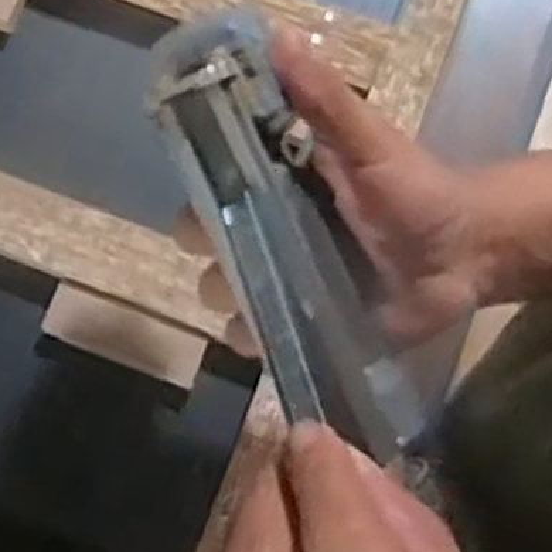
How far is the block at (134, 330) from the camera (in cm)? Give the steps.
Edges: (47, 305), (202, 364)
True size ≈ 8.2 cm
Size in the image = √((202 − 47)² + (364 − 305)²) = 166 px
Focal length ≈ 1090 px
Depth = focal length × true size / size in the image = 1090 × 8.2 / 166 = 53.8 cm
